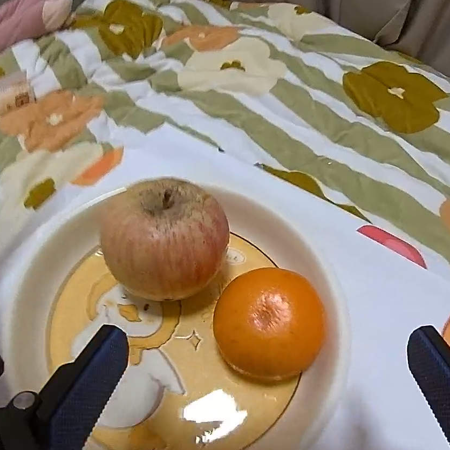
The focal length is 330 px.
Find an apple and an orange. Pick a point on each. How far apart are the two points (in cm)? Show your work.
Apple: pixel (164, 231), depth: about 15.4 cm
Orange: pixel (269, 314), depth: about 15.3 cm
Difference in the image plane: about 6.3 cm
Depth difference = 15.4 - 15.3 = 0.1 cm
Straight-line distance = sqrt(difference in the image plane^2 + depth difference^2) = sqrt(6.3^2 + 0.1^2) = 6.3 cm
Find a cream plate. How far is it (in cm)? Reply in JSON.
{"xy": [182, 428], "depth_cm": 15.3}
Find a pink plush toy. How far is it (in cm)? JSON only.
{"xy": [38, 12], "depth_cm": 57.1}
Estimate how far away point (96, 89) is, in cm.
66.3
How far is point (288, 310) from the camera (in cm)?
15.4
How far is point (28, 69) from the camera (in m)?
0.588
